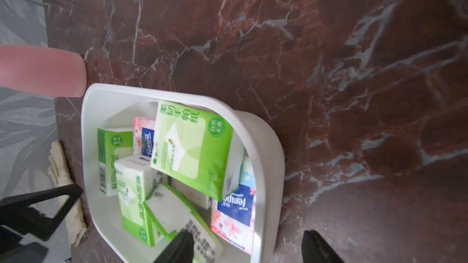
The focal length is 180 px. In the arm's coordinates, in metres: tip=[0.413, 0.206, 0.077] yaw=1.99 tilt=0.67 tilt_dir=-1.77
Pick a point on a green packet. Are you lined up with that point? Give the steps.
Green packet: at (173, 214)
Spot straight below the gripper: (251, 233)
Gap right in the image ≈ -0.079 m
Gap up in the image ≈ -0.016 m (measured parallel to the ground, though from here the point appears above the landing spot)
Image right, in the arm's axes = (cos(yaw), sin(yaw)) = (cos(1.99), sin(1.99)) = (-0.407, 0.913)
Image up, in the arm's axes = (-sin(yaw), cos(yaw)) = (-0.913, -0.407)
Move = gap right * image right + gap up * image up = -0.079 * (-0.407, 0.913) + (-0.016) * (-0.913, -0.407) = (0.047, -0.066) m
Goal = tip + move = (0.413, 0.206) + (0.047, -0.066) = (0.460, 0.140) m
Distance to move = sqrt(0.047^2 + (-0.066)^2) = 0.081 m
Lined up (within 0.02 m)? 0.081 >= 0.02, so no
